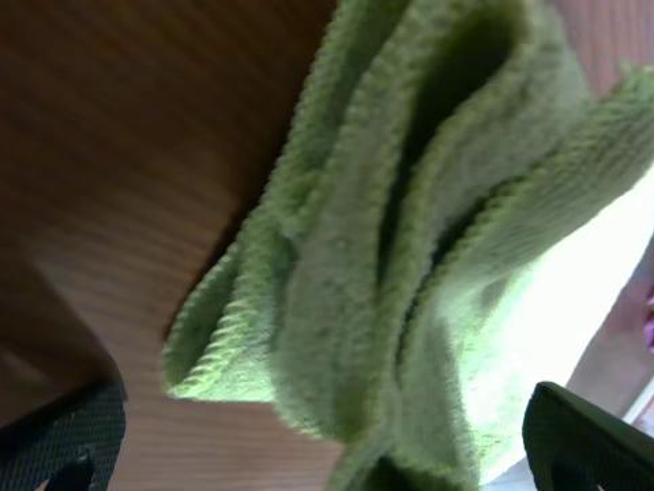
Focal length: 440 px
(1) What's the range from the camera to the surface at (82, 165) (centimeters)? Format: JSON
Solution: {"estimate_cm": 7.1}
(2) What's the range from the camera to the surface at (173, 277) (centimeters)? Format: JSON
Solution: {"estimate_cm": 9.2}
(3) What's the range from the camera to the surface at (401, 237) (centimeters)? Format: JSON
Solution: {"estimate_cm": 8.8}
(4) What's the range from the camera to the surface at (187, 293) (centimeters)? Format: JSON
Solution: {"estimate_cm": 9.7}
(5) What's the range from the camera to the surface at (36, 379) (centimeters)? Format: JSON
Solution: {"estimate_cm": 8.4}
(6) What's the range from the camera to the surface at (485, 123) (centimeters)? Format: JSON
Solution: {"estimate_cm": 8.5}
